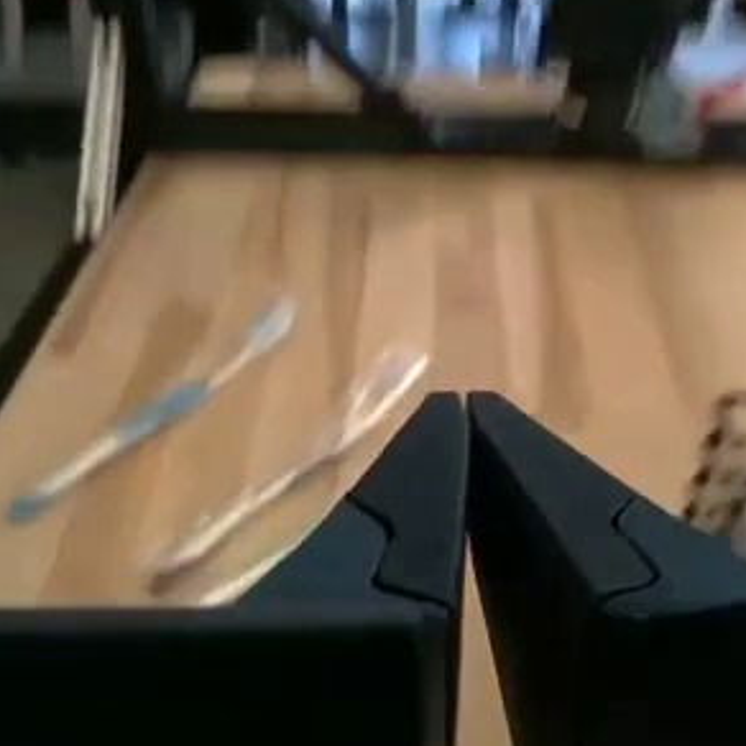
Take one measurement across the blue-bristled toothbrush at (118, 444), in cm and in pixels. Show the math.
True size ≈ 18.5 cm
Endpoints: (17, 520), (294, 314)
Size in pixels = √((294 - 17)² + (520 - 314)²) = 345 px
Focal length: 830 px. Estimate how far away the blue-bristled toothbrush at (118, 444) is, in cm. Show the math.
Distance = focal length × true size / size in pixels = 830 × 18.5 / 345 = 44.5 cm
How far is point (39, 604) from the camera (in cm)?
35.0
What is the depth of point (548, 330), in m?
0.496
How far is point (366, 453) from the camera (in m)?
0.415
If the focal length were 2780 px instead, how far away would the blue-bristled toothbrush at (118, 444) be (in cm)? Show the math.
Distance = focal length × true size / size in pixels = 2780 × 18.5 / 345 = 149.1 cm
